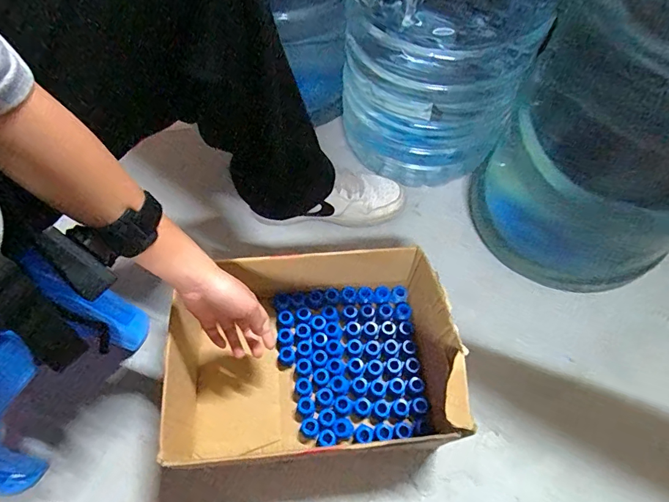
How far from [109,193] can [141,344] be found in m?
0.312

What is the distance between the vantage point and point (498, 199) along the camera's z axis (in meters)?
0.643

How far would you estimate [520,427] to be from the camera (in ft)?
1.792

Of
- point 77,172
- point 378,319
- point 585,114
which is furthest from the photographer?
point 378,319

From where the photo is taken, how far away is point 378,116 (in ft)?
1.916

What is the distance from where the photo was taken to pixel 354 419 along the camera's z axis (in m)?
0.538

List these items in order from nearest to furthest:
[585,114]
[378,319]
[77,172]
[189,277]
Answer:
1. [77,172]
2. [189,277]
3. [585,114]
4. [378,319]

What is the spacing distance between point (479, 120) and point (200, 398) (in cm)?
51.8

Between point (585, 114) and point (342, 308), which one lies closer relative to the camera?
point (585, 114)

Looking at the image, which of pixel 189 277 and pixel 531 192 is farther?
pixel 531 192

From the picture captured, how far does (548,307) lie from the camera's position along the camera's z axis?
0.618m

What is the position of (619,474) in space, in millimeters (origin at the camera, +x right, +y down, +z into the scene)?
(337, 265, 521)

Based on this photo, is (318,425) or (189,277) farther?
(318,425)

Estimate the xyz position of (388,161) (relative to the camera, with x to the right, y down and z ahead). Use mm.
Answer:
(82, -137, 662)

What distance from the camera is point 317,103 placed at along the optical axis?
0.744 metres

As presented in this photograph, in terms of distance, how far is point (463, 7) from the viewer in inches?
17.21

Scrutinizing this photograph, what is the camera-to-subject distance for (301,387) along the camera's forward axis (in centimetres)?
54.3

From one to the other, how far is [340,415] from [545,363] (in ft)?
0.933

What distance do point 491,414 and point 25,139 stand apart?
22.23 inches

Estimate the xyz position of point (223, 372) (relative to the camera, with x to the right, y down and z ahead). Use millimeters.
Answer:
(-147, 160, 563)

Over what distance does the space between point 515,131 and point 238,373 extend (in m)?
0.487

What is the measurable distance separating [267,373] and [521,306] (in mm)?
368

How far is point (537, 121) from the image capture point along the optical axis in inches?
21.36
